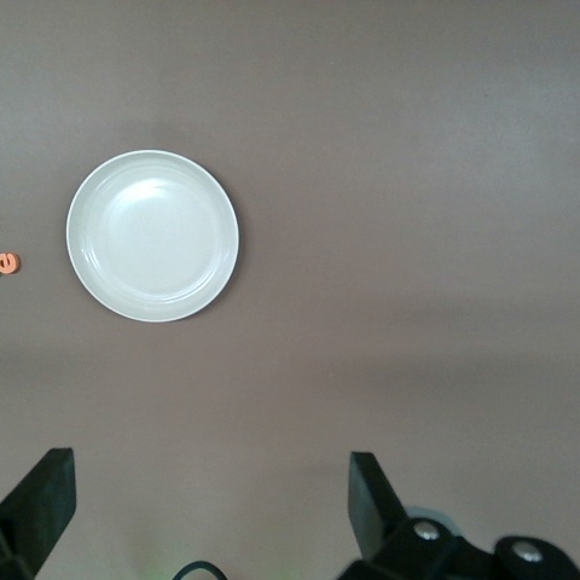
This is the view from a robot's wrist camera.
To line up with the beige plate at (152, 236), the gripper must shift left.
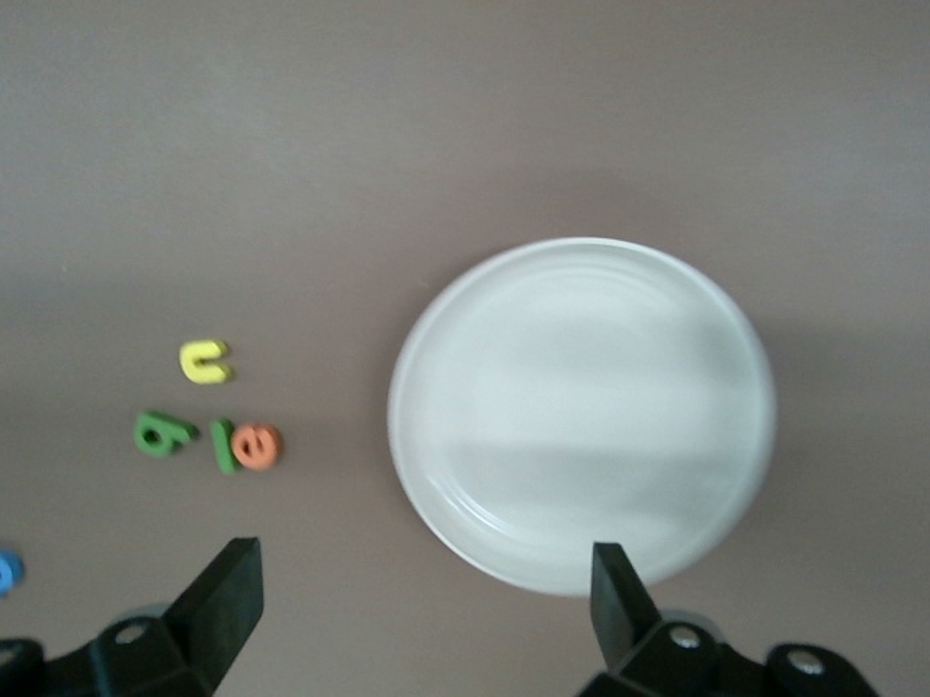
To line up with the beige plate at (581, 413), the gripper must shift right.
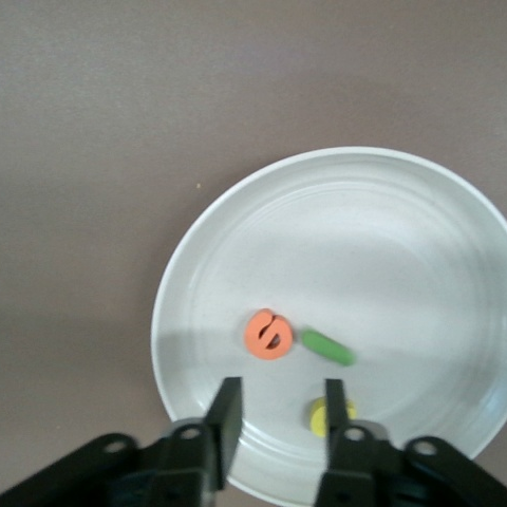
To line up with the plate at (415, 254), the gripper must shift right.
